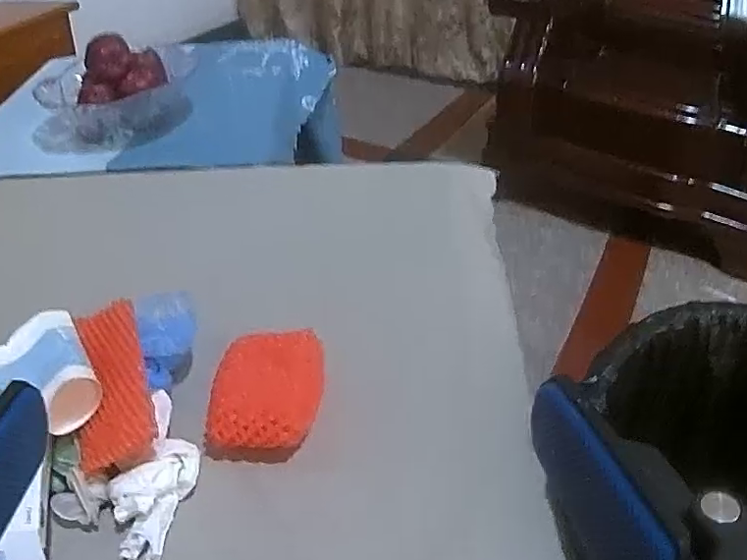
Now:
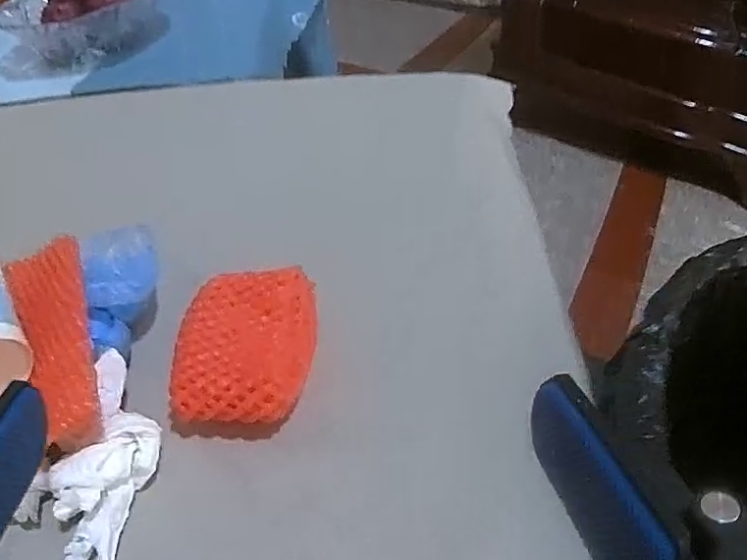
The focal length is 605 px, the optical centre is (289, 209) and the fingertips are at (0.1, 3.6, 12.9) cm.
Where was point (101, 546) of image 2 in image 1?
[153, 541]
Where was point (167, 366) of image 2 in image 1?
[205, 404]
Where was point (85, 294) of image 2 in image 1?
[141, 345]
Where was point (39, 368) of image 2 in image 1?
[106, 401]
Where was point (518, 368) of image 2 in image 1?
[493, 410]
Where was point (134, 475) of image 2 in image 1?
[179, 487]
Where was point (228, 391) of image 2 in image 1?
[254, 423]
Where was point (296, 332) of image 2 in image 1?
[308, 380]
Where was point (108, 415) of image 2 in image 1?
[159, 439]
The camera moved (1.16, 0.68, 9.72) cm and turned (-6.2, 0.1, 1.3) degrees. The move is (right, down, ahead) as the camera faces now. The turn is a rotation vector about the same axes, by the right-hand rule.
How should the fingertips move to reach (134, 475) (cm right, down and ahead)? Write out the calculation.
Same point in image 1: (179, 487)
Lens distortion: too large to triangulate
Depth by eye ≈ 29.5 cm
Right of the camera ≈ -8.3 cm
Down from the camera ≈ 14.3 cm
Offset = (right, down, depth) − fingertips = (-8.3, 14.3, 29.5) − (0.1, 3.6, 12.9) = (-8.4, 10.7, 16.6) cm
Between the fingers? no
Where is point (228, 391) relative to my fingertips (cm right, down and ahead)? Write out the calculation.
Same point in image 1: (254, 423)
Lens distortion: too large to triangulate
Depth by eye ≈ 31.2 cm
Right of the camera ≈ -3.3 cm
Down from the camera ≈ 9.7 cm
Offset = (right, down, depth) − fingertips = (-3.3, 9.7, 31.2) − (0.1, 3.6, 12.9) = (-3.4, 6.1, 18.3) cm
Between the fingers? no
